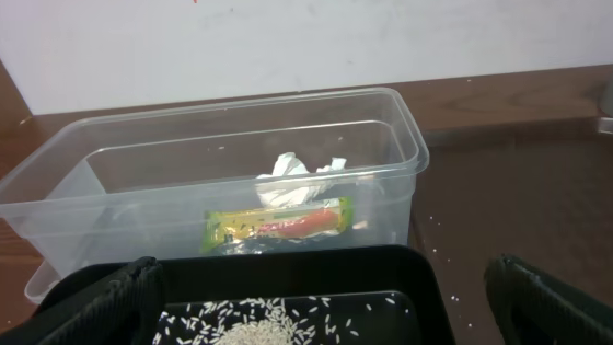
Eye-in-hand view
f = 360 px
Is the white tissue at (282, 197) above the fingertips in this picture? Yes.
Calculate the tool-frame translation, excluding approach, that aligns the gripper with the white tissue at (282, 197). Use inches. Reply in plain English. The in-plane displacement from the gripper axis to the white tissue at (282, 197) amounts to 1.1 in to the left and 2.6 in down.
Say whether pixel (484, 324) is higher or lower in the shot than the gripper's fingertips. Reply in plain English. In the shot, pixel (484, 324) appears lower than the gripper's fingertips.
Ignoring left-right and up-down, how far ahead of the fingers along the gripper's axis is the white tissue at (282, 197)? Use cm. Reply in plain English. Counting only the direction the gripper points, the white tissue at (282, 197) is ahead of the jaw tips by 13.2 cm.
